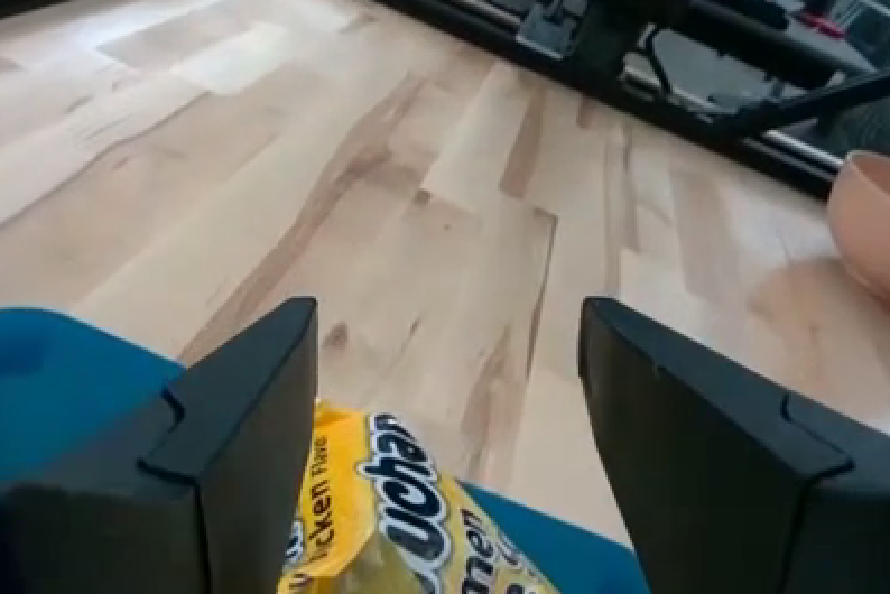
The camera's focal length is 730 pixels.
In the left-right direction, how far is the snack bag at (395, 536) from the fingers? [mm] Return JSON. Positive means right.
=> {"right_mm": -9}
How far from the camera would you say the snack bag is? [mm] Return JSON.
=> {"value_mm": 131}
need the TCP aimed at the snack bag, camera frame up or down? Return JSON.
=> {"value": "down"}
